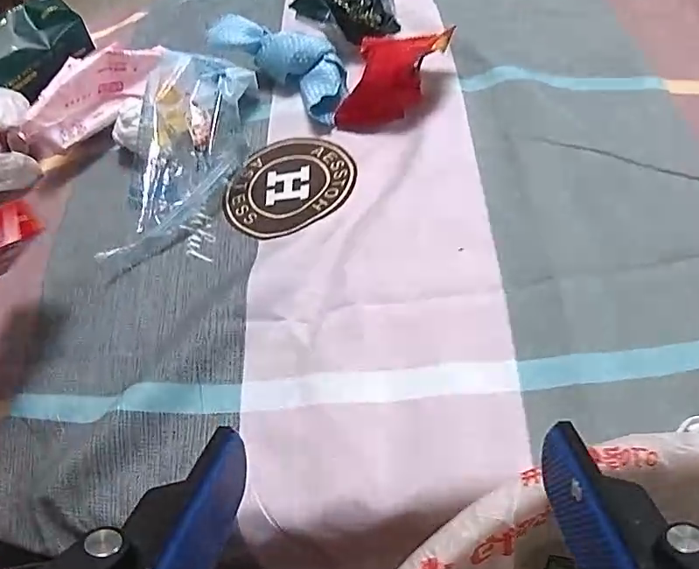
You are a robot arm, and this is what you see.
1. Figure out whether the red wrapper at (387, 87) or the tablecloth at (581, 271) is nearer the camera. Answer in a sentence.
Weighing the tablecloth at (581, 271) against the red wrapper at (387, 87) for camera distance, the nearer is the tablecloth.
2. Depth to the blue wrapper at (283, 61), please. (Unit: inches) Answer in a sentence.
From the lens, the blue wrapper at (283, 61) is about 13.9 inches away.
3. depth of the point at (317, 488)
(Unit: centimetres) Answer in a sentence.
The point at (317, 488) sits 22.3 centimetres from the camera.
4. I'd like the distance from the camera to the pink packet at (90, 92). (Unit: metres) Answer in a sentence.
Relative to the camera, the pink packet at (90, 92) sits at a depth of 0.356 metres.
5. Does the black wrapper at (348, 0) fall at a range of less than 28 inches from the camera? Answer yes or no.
Yes
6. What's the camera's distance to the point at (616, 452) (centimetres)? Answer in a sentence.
In camera coordinates, the point at (616, 452) has a depth of 19.8 centimetres.
